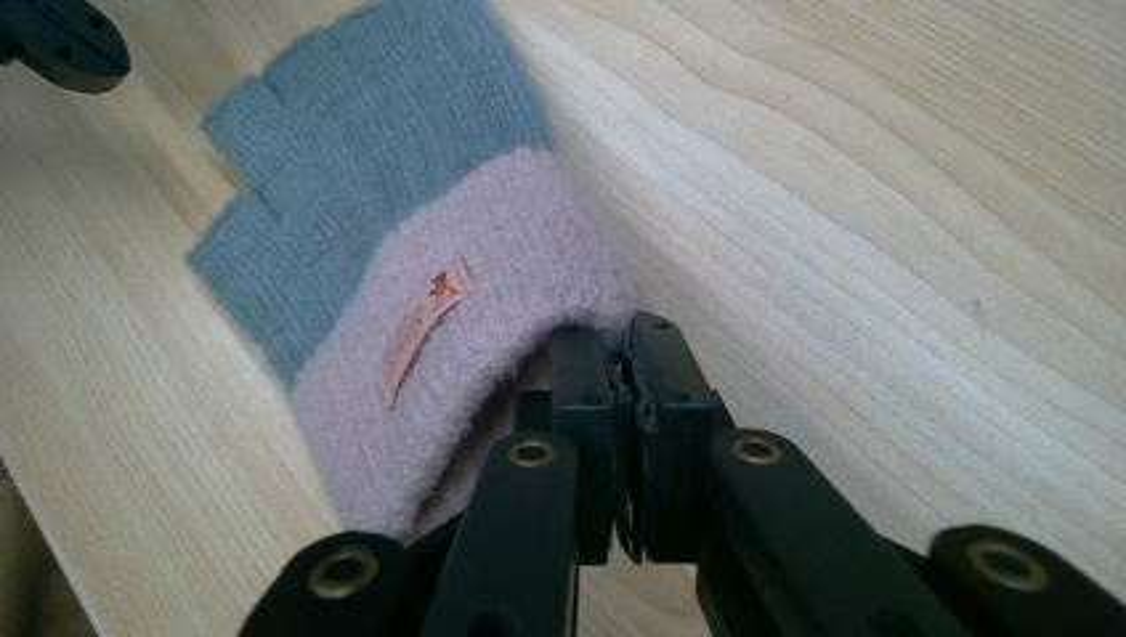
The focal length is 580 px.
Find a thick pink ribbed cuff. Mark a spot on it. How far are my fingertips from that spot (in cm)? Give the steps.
Where the fingertips would meet: at (607, 362), depth ≈ 11.2 cm
Thick pink ribbed cuff: at (556, 245), depth ≈ 11.7 cm
Forward = object depth - fingertip depth = 11.7 - 11.2 = 0.5 cm
Right of the fingertips ≈ -1.0 cm
Down from the fingertips ≈ -2.3 cm
Total distance = sqrt(forward^2 + right^2 + down^2) = sqrt(0.5^2 + (-1.0)^2 + (-2.3)^2) = 2.6 cm
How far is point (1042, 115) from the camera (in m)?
0.16
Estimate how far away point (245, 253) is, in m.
0.17
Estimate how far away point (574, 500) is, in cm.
6.4
